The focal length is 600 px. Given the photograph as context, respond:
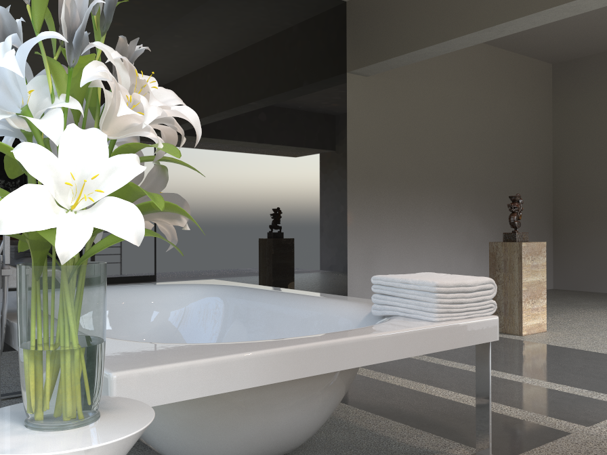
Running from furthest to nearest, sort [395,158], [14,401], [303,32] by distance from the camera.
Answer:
[395,158] → [303,32] → [14,401]

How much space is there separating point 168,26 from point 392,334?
3730 millimetres

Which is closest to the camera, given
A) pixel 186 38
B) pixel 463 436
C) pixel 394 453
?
pixel 394 453

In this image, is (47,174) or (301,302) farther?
(301,302)

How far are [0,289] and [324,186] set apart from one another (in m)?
3.98

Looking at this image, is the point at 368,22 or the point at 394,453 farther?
the point at 368,22

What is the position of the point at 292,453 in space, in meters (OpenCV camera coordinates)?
(-0.04, 0.80, 2.13)

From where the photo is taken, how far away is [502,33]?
4.66m

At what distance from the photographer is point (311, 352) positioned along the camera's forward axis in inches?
60.4

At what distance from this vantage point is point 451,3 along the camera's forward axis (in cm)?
480

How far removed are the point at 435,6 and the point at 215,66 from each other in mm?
1865

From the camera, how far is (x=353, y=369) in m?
1.97

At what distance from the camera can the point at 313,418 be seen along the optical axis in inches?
73.9

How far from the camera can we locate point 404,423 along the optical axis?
8.09 ft

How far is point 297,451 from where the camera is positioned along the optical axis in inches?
84.7

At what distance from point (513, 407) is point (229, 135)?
3.20 m

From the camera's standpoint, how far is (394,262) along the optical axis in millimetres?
6181

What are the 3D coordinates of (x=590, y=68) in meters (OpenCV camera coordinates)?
(3.63, -2.02, 7.62)

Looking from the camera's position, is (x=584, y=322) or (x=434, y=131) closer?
(x=584, y=322)

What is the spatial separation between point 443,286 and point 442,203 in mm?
4889

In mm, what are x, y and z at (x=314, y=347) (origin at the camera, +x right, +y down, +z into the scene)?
(27, 306, 1539)

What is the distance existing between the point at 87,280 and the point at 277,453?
3.91 feet

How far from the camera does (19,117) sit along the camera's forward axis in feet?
2.96
